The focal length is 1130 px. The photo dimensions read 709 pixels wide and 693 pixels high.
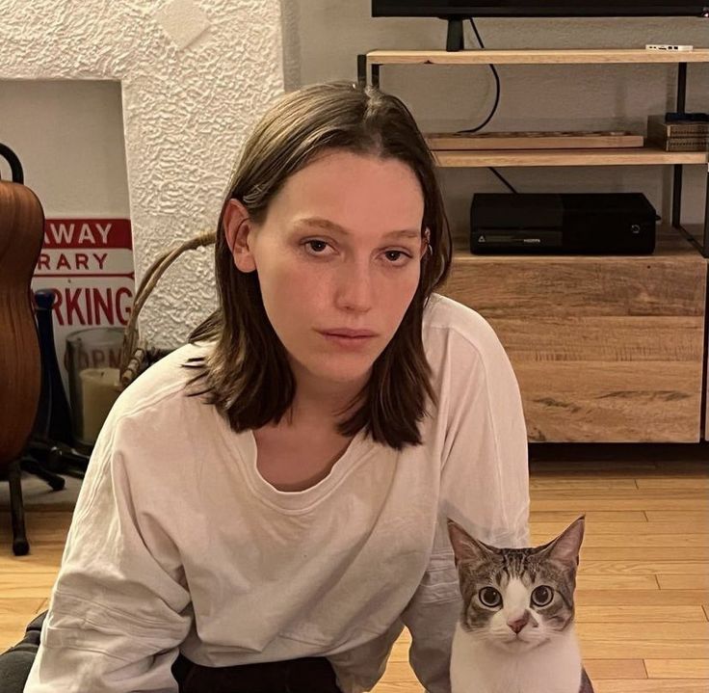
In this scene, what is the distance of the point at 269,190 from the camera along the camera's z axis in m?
1.04

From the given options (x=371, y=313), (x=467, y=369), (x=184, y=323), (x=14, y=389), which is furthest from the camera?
(x=184, y=323)

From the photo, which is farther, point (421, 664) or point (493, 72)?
point (493, 72)

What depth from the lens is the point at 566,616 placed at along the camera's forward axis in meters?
1.05

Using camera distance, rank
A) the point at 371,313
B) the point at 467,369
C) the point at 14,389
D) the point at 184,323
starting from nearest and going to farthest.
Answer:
the point at 371,313
the point at 467,369
the point at 14,389
the point at 184,323

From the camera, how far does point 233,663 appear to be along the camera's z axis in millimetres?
1238

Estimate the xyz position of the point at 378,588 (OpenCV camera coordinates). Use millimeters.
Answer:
(25, 256, 1196)

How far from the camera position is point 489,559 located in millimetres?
1053

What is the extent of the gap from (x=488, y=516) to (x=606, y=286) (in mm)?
1473

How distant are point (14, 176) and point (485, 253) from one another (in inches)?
42.1

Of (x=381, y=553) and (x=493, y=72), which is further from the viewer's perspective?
(x=493, y=72)

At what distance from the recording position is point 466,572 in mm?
1073

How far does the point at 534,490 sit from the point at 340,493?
4.96 feet

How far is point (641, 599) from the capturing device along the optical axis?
6.86ft

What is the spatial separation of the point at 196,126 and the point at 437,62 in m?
0.59

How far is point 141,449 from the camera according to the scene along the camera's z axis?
112cm

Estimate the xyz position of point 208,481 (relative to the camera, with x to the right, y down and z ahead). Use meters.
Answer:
(-0.15, 0.14, 1.14)

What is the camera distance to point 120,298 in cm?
300

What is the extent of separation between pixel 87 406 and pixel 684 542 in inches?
56.3

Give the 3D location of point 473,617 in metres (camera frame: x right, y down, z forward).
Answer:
(0.11, 0.25, 1.06)

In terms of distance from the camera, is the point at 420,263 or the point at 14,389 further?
the point at 14,389

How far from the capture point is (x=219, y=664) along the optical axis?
1.24 meters

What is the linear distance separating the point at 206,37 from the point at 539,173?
0.94 metres
